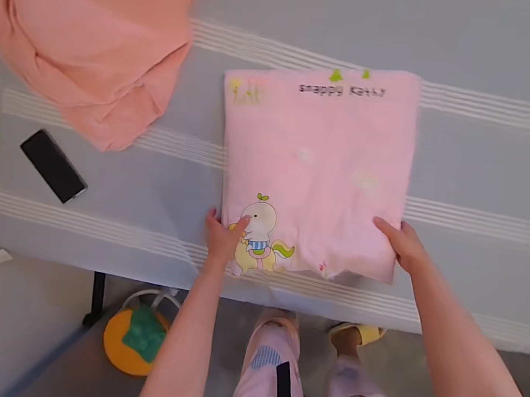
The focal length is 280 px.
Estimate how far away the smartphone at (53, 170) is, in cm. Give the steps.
Opposite edges: (30, 135), (76, 196)
Physical span parallel to the image plane: about 18.2 cm
Apparent span = sqrt((76 - 30)^2 + (196 - 135)^2) = 76 px
Depth = focal length * physical span / apparent span = 280 * 18.2 / 76 = 67.1 cm
